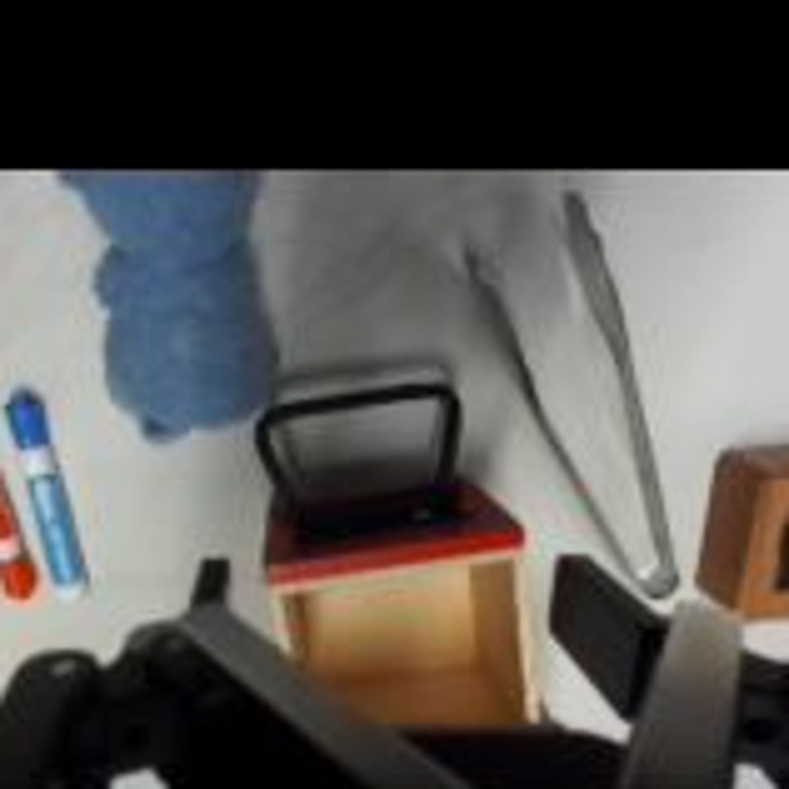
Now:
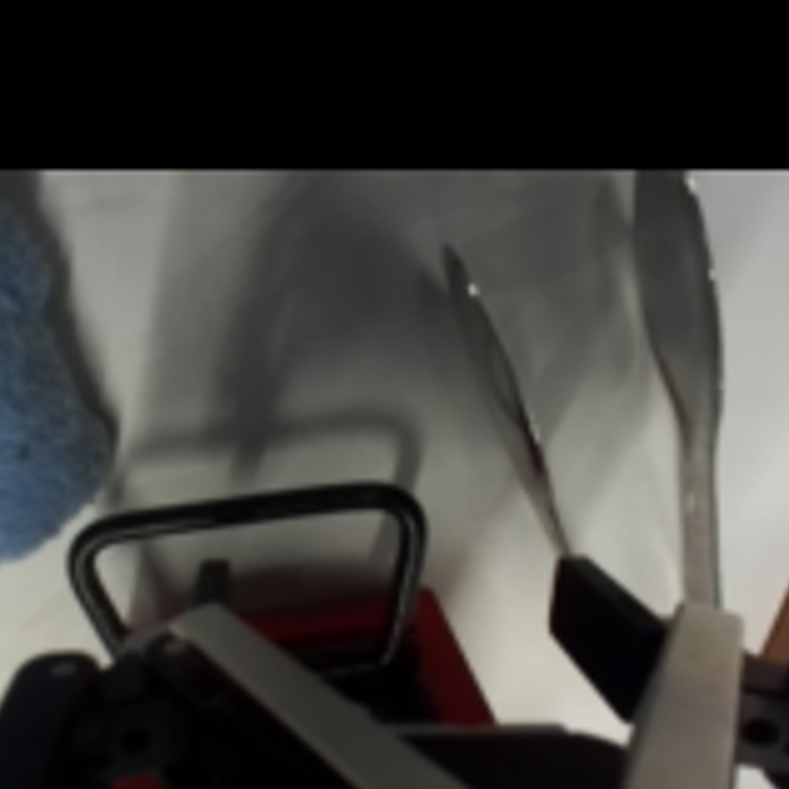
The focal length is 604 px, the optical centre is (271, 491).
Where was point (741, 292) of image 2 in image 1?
[639, 273]
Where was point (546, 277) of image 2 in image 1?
[523, 268]
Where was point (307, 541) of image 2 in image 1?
[387, 441]
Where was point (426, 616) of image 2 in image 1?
[466, 482]
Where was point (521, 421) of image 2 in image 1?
[516, 352]
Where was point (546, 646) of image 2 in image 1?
[551, 523]
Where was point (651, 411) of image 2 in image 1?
[597, 349]
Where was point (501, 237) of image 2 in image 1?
[495, 247]
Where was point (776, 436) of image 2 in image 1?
[681, 364]
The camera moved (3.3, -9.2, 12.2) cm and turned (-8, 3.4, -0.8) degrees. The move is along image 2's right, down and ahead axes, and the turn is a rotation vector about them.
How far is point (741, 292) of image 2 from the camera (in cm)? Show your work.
In image 1: (639, 273)
Lens distortion: small
Corrected for the turn = (639, 273) rotated by (8, -3.4, 0.8) degrees = (616, 187)
Disparity in x = 616 - 741 = -125 px
Pixels from centre = 616 - 271 = 345 px
Depth = (focal length * move right - pixels from centre * move ahead) / disparity = (604 * 3.3 - 345 * 12.2) / (-125) = (1993.2 - 4209) / (-125) = -2215.8 / (-125) = 17.7 cm
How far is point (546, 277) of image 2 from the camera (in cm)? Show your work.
In image 1: (523, 268)
Lens distortion: small
Corrected for the turn = (523, 268) rotated by (8, -3.4, 0.8) degrees = (500, 177)
Disparity in y = 177 - 277 = -100 px
Pixels from centre = 177 - 491 = -314 px
Depth = (focal length * move down - pixels from centre * move ahead) / disparity = (604 * (-9.2) - (-314) * 12.2) / (-100) = (-5556.8 - (-3830.8)) / (-100) = -1726 / (-100) = 17.3 cm
